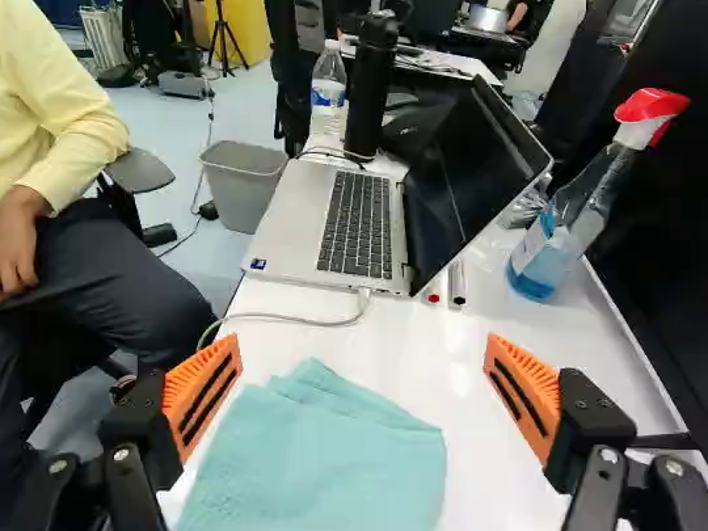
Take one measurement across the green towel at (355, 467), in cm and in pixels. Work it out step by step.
Real size ≈ 19.9 cm
Edges: (201, 467), (445, 467)
Size in pixels = 445 − 201 = 244 px
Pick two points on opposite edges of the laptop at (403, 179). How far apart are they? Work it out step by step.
Real size ≈ 36.6 cm
Edges: (296, 282), (496, 93)
Size in pixels = √((496 − 296)² + (282 − 93)²) = 275 px
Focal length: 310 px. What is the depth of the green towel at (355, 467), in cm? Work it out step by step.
Distance from the camera = focal length × real size ÷ size in pixels = 310 × 19.9 ÷ 244 = 25.3 cm
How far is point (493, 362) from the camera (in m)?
0.17
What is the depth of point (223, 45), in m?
3.24
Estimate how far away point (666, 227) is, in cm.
35.5
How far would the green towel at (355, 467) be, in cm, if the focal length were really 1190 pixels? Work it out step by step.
Distance from the camera = focal length × real size ÷ size in pixels = 1190 × 19.9 ÷ 244 = 97.1 cm
